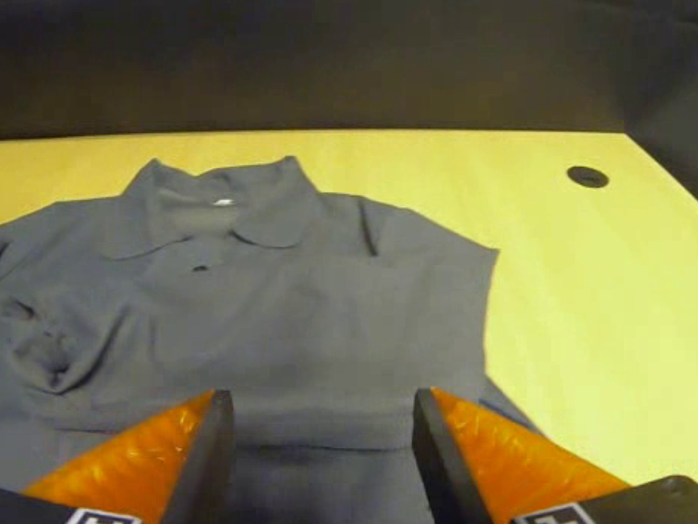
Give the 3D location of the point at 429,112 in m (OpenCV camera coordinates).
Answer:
(0.108, -0.218, 0.603)

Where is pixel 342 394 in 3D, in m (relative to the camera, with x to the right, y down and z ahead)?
(-0.003, 0.091, 0.284)

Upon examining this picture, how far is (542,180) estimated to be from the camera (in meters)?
0.53

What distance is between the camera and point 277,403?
27.4cm

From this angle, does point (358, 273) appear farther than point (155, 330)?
Yes

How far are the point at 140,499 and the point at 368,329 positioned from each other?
0.25 m

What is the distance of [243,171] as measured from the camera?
518mm

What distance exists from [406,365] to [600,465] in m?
0.15

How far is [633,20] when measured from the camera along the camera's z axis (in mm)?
471

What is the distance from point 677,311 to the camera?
35.9 cm

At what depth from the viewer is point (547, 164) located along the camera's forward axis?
0.56 m

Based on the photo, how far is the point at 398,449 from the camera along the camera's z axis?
262mm

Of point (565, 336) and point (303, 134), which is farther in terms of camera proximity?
point (303, 134)

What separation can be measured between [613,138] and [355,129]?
38.8 centimetres

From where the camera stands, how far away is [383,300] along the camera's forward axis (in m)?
0.36

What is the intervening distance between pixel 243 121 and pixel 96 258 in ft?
0.98

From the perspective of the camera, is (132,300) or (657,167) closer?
(132,300)
